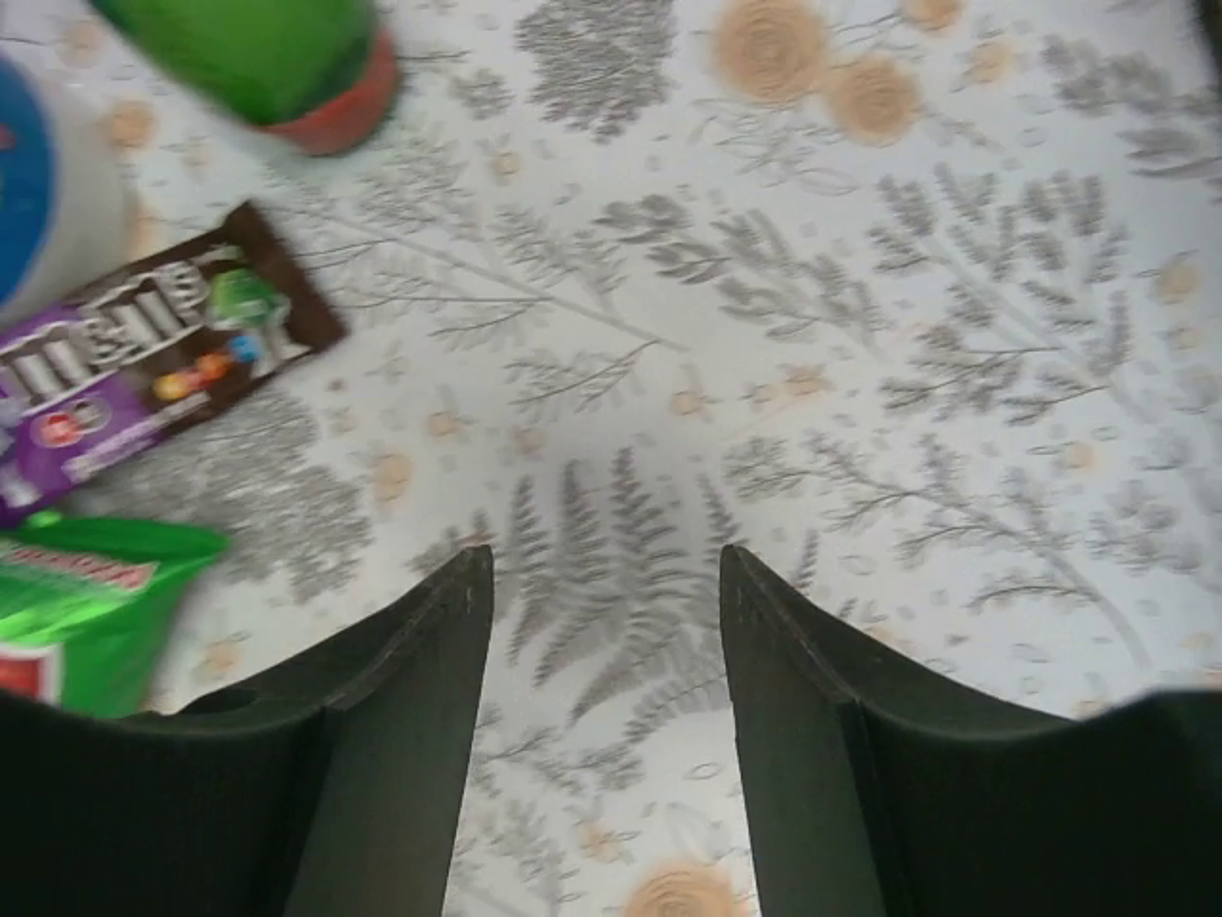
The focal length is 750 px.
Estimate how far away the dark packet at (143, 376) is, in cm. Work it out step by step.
Actual size ≈ 5.7 cm
Edge pixels: (93, 283), (174, 432)
Apparent size = √((174 - 93)² + (432 - 283)²) = 170 px
Depth = focal length × actual size / apparent size = 750 × 5.7 / 170 = 25.1 cm
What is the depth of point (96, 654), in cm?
23.3
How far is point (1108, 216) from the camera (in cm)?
25.5
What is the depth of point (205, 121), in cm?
27.7
